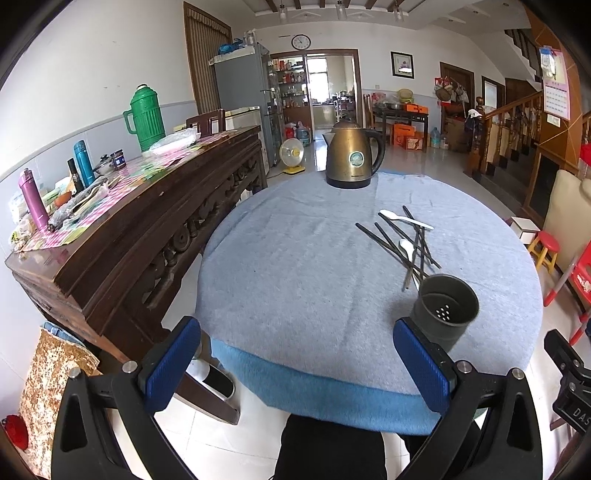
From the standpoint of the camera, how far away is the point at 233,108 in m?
2.415

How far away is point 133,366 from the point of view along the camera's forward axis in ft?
0.204

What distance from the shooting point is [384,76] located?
124.24 inches

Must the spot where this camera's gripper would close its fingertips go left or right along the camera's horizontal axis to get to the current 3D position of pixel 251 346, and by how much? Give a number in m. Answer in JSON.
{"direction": "left", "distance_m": 0.061}

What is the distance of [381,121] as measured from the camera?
11.667ft

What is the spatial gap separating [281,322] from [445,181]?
280.8 cm

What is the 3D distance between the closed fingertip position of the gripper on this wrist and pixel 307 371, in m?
0.174

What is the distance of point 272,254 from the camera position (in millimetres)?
460

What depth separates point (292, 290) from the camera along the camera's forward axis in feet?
1.242

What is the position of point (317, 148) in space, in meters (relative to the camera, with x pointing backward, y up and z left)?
(-3.616, 1.821, -0.394)

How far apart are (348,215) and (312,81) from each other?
457.1 centimetres

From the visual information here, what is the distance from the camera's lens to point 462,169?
2.610 m

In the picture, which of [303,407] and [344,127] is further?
[344,127]

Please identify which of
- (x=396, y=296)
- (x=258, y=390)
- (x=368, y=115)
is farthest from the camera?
(x=368, y=115)

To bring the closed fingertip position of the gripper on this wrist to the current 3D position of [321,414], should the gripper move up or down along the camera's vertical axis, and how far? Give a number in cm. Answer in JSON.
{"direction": "down", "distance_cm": 14.8}

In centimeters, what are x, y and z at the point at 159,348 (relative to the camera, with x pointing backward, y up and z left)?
(-7.5, -3.9, 5.6)

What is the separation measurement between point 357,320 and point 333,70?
489.5cm

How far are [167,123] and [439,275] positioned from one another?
215.5 centimetres

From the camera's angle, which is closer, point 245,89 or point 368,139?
point 368,139

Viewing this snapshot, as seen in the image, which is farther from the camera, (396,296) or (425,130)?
(425,130)

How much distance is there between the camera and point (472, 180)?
225.4 centimetres

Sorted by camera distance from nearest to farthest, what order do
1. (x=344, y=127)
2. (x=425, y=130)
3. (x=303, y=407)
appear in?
1. (x=303, y=407)
2. (x=344, y=127)
3. (x=425, y=130)

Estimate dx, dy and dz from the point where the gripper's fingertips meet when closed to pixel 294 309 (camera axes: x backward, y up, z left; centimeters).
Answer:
(-21.5, -5.3, 0.1)

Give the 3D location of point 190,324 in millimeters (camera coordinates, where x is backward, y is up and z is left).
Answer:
(-98, -34, 50)

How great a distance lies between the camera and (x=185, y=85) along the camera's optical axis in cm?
163.4

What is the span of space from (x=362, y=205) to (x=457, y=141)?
468.7 centimetres

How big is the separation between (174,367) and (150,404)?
0.074 ft
